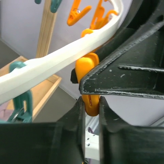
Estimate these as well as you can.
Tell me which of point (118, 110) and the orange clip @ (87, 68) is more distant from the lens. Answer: Point (118, 110)
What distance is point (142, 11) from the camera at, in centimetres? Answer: 12.8 cm
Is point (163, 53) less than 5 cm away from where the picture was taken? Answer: No
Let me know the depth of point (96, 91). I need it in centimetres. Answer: 10.8 cm
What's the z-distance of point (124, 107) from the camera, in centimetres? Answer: 63.7 cm
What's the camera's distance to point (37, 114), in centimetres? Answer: 56.8 cm
